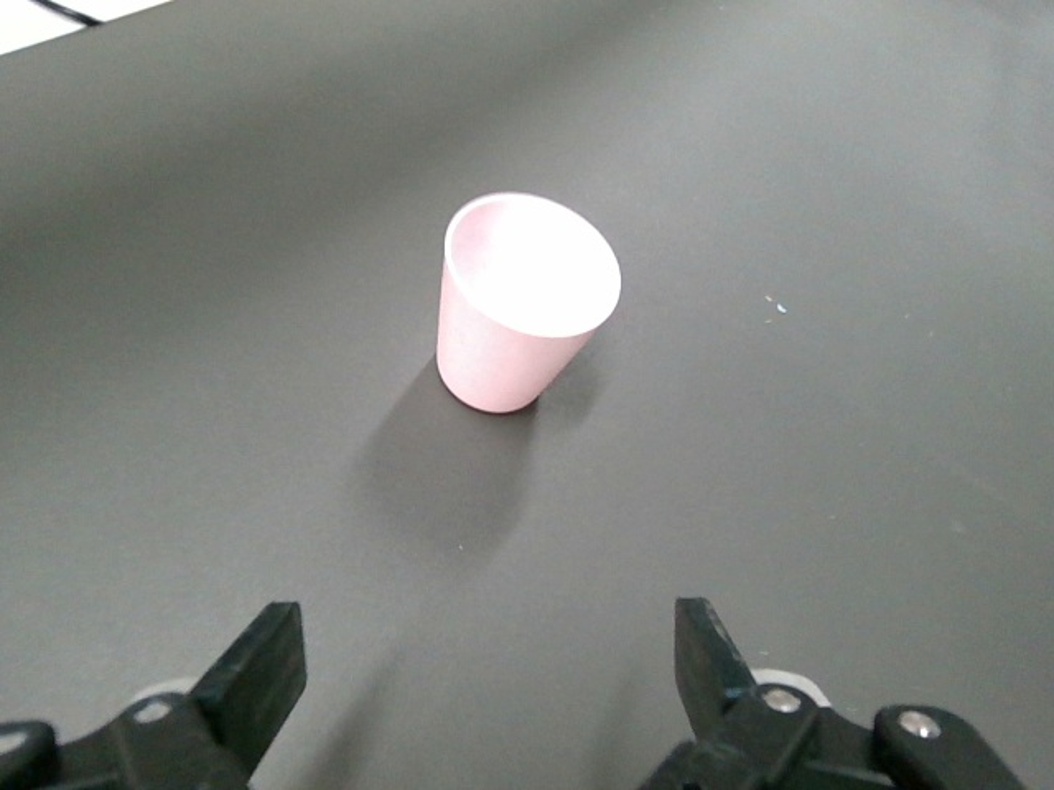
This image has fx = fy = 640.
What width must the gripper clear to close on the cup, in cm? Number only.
7
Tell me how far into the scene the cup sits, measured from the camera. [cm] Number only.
30
